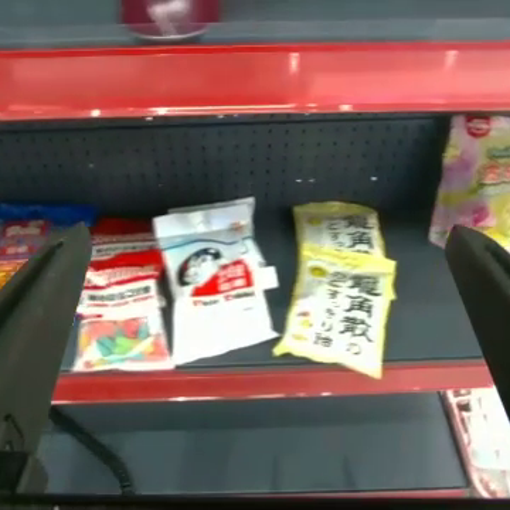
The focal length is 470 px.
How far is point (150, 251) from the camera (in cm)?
66.1
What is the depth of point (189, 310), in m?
0.608
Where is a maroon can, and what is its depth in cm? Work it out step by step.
Location: (183, 23)
Endpoints: (122, 21), (217, 21)
Span in pixels = 217 - 122 = 95 px
Real span ≈ 5.9 cm
Distance from the camera = focal length · real span / span in pixels = 470 · 5.9 / 95 = 29.2 cm
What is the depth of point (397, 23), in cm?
28.6
